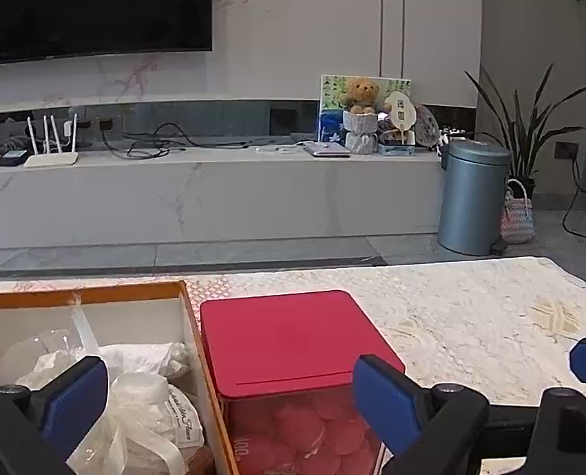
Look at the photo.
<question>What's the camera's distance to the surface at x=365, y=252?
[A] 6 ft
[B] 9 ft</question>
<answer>A</answer>
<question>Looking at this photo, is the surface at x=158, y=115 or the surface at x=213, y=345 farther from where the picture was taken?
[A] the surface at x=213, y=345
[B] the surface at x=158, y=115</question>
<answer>B</answer>
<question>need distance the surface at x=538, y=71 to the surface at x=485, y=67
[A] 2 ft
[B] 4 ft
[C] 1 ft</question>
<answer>C</answer>
